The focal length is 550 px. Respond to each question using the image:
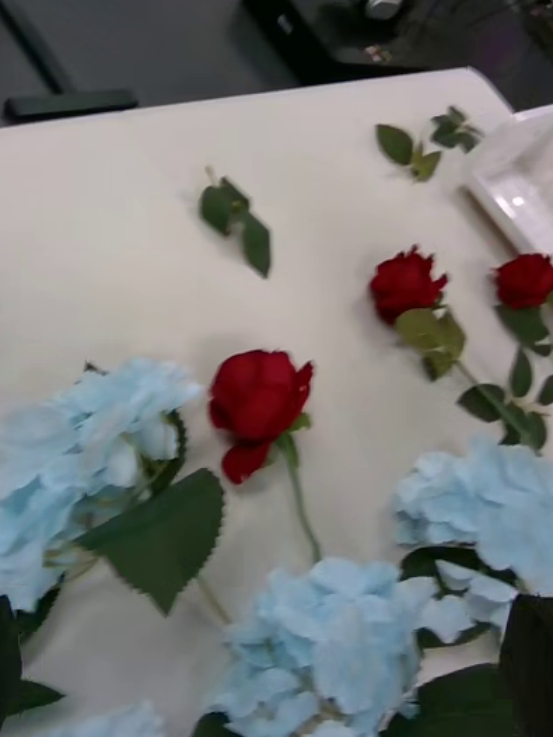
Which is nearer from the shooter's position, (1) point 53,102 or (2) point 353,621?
(2) point 353,621

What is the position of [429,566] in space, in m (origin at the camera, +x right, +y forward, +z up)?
(0.120, 0.442, -0.156)

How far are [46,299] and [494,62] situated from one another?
4.113 m

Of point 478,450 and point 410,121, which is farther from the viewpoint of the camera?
point 410,121

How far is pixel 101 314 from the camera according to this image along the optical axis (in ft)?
1.366

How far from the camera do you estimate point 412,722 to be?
27.9cm

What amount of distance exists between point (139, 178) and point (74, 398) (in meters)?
0.261

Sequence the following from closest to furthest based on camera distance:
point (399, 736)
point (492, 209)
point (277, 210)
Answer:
point (399, 736), point (277, 210), point (492, 209)

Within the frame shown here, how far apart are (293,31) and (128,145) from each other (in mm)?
2036

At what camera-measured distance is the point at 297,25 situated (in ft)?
7.016

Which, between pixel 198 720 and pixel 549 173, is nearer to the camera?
pixel 198 720

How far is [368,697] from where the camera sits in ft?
0.892

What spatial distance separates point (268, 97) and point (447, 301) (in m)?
0.335

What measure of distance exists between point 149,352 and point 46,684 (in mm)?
223

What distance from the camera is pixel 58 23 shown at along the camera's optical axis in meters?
1.660

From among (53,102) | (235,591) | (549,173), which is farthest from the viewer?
(53,102)

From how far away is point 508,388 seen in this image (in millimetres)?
650

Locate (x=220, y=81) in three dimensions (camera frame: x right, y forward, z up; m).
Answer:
(-0.207, 1.966, 1.060)

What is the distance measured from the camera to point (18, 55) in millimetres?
1498

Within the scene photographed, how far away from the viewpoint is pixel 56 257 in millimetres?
417

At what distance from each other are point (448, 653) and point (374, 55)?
240.7 centimetres

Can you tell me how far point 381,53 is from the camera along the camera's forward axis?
2.302 meters

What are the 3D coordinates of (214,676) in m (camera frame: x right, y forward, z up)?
(-0.039, 0.351, -0.192)
